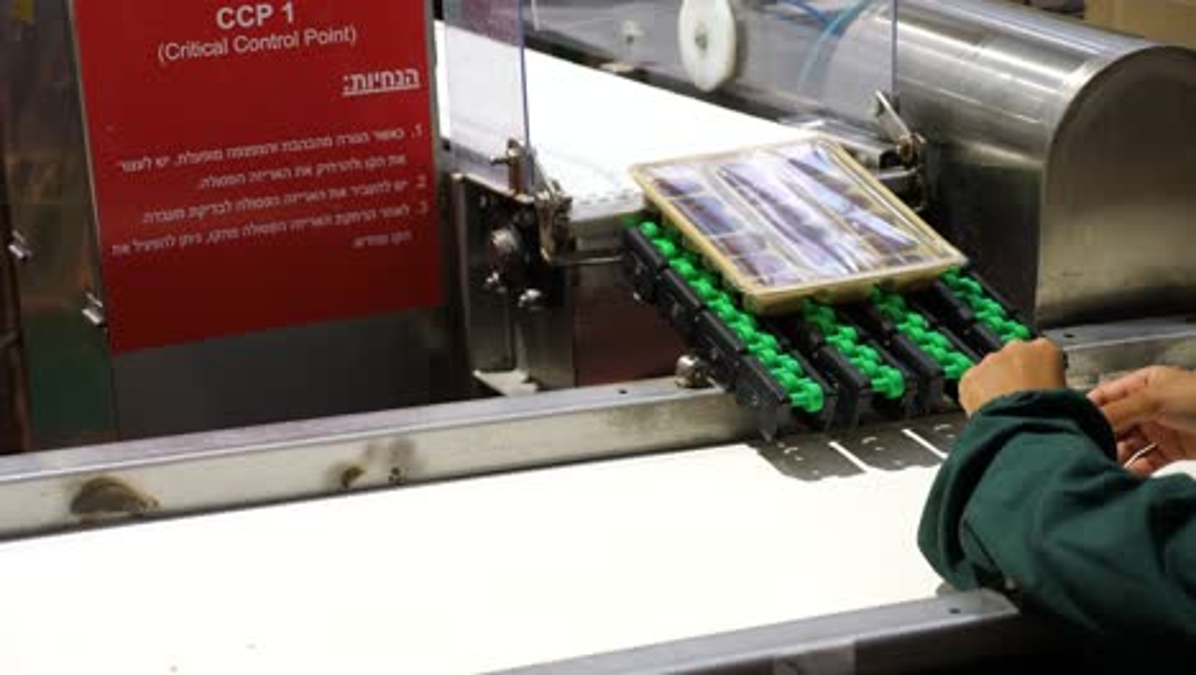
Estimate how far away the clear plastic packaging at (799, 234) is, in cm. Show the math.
Opposite edges: (634, 167), (966, 262)
Physical size ≈ 31.3 cm
Size in the image = √((966 - 634)² + (262 - 167)²) = 345 px
Focal length ≈ 1840 px
Distance = focal length · physical size / size in the image = 1840 · 31.3 / 345 = 166.9 cm
